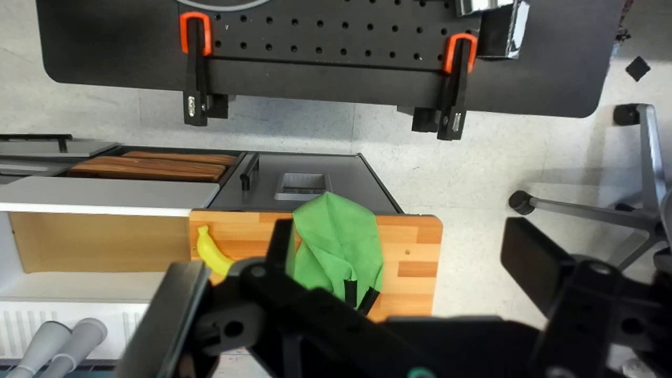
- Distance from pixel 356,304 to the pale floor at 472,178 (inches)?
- 28.8in
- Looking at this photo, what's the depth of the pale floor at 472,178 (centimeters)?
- 120.0cm
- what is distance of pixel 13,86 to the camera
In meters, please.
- 1.077m
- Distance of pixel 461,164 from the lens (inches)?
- 46.7in
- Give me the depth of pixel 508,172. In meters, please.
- 1.198m
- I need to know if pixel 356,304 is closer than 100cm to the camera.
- Yes
